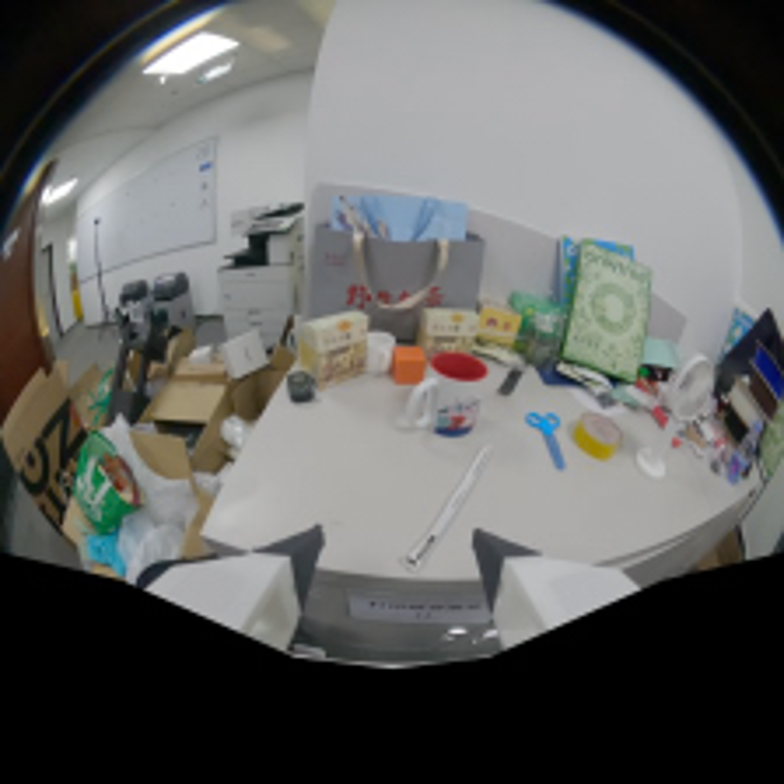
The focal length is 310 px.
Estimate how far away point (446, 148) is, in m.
0.501
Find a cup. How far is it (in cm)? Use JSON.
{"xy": [446, 400], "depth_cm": 39.4}
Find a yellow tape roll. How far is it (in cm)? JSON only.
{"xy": [593, 435], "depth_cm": 38.5}
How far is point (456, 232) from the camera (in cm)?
55.6
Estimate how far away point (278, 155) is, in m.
1.978
